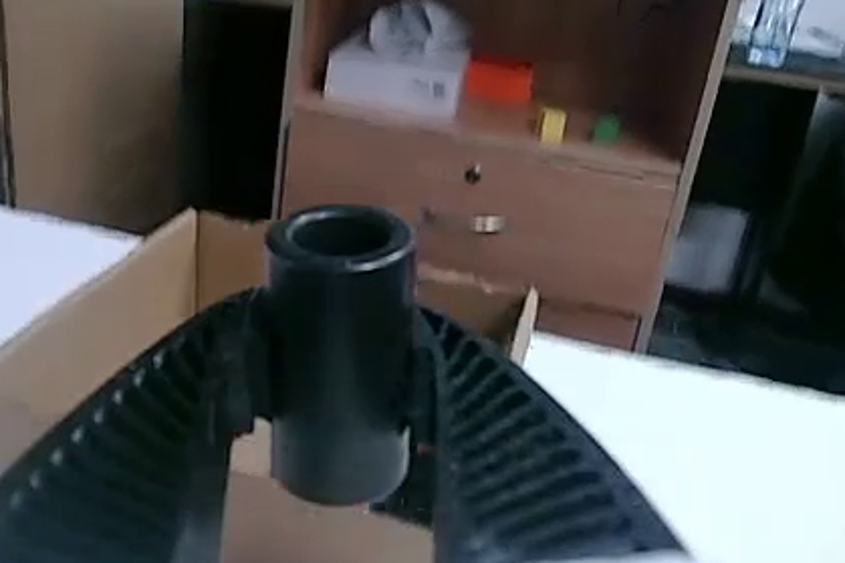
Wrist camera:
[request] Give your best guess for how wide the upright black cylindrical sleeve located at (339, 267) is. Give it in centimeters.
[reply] 2.0 cm or so.
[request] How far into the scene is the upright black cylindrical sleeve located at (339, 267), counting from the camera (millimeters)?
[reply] The depth is 121 mm.
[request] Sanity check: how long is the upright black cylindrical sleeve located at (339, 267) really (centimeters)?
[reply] around 4.5 cm
